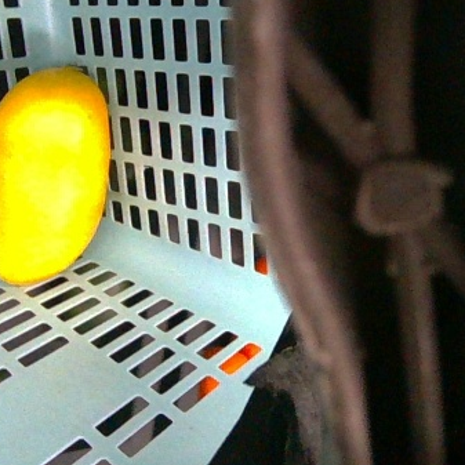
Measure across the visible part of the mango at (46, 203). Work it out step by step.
Physical span ≈ 11.7 cm
Edges: (46, 69), (46, 279)
Span in pixels = 279 − 69 = 210 px
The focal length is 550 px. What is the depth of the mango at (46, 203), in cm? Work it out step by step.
Distance from the camera = focal length × physical span / span in pixels = 550 × 11.7 / 210 = 30.6 cm
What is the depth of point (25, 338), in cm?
27.6
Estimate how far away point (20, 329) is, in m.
0.281
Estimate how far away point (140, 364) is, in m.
0.262
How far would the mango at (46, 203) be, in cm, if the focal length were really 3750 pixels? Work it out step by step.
Distance from the camera = focal length × physical span / span in pixels = 3750 × 11.7 / 210 = 208.9 cm
